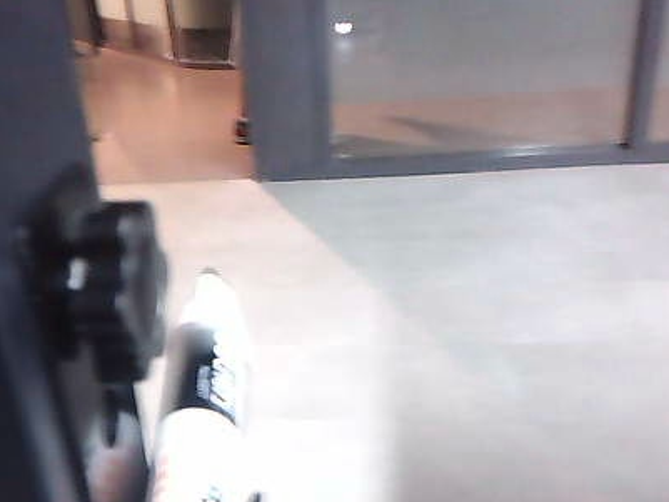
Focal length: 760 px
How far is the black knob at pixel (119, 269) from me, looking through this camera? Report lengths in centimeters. approximately 9.2 cm
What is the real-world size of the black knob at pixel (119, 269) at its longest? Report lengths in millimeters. approximately 23 mm
